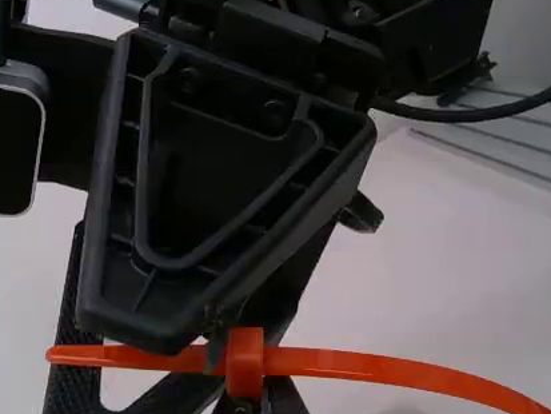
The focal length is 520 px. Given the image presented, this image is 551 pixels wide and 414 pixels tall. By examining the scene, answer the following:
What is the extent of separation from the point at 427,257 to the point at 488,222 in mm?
78

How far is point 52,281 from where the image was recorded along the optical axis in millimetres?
869

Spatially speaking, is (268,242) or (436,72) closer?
(268,242)

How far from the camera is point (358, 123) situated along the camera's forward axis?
124 mm

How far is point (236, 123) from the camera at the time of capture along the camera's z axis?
127mm

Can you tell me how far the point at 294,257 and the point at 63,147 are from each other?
79 mm

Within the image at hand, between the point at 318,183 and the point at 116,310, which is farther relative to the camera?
the point at 318,183

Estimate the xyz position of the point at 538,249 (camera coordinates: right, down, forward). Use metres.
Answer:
(0.261, 0.042, 0.524)

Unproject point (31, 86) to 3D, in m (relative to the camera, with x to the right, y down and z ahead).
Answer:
(-0.067, -0.033, 0.141)

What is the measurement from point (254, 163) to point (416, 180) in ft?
2.190

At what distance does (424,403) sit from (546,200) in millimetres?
269

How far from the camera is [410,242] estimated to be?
0.656 meters

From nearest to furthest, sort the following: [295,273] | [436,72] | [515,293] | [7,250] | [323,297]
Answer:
1. [295,273]
2. [436,72]
3. [515,293]
4. [323,297]
5. [7,250]

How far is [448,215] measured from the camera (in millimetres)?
653

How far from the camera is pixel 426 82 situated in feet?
0.721

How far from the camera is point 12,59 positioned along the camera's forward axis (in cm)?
14.6

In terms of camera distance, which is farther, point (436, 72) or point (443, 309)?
point (443, 309)

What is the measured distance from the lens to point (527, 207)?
0.581 meters

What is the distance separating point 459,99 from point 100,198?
0.792m

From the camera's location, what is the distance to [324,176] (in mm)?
107

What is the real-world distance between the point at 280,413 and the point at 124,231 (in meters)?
0.037

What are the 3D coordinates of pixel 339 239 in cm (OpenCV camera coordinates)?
(9.1, 4.7, 75.2)

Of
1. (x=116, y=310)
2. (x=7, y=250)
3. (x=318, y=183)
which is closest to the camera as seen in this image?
(x=116, y=310)
